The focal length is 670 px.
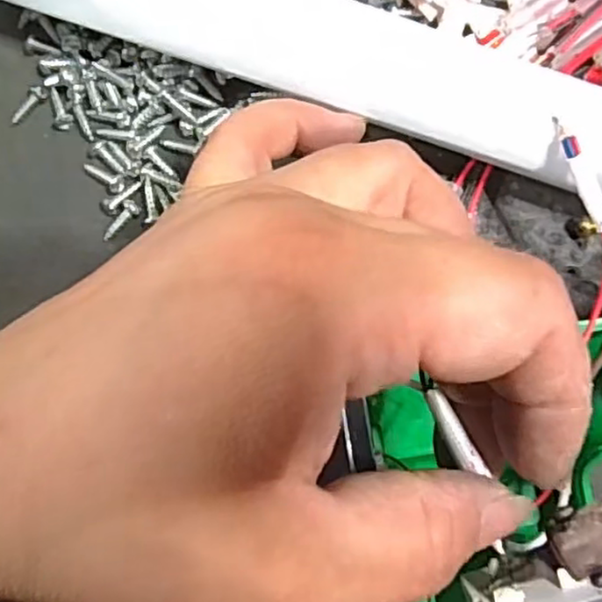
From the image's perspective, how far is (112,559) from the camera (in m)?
0.101

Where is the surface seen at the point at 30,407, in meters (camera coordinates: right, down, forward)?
(-0.044, 0.017, 0.106)

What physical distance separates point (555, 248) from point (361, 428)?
9.1 cm

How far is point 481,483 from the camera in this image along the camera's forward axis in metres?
0.135

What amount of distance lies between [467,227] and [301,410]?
0.075 metres

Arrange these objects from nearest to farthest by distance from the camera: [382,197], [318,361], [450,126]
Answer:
[318,361] < [382,197] < [450,126]

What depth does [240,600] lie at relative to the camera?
10.6 cm

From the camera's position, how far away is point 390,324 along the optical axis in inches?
4.03

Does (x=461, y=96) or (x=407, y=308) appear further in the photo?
(x=461, y=96)

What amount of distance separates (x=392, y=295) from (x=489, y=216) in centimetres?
11.0

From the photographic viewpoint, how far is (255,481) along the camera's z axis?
4.13 inches

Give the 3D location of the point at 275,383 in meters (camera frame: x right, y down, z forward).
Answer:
(-0.004, 0.012, 0.099)

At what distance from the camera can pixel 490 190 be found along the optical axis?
0.659 feet

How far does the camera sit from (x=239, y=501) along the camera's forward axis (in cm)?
10.4

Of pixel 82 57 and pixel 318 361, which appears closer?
pixel 318 361

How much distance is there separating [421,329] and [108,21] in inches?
5.07

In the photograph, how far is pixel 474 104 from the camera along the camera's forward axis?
0.589 feet

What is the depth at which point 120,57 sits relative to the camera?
197 mm

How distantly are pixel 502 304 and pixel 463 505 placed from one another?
0.044 metres

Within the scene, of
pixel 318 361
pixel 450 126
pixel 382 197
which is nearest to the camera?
pixel 318 361

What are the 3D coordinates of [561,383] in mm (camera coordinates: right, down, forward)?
(44, 14, 117)

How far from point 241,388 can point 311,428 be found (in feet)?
0.046

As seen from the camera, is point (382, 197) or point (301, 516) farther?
point (382, 197)
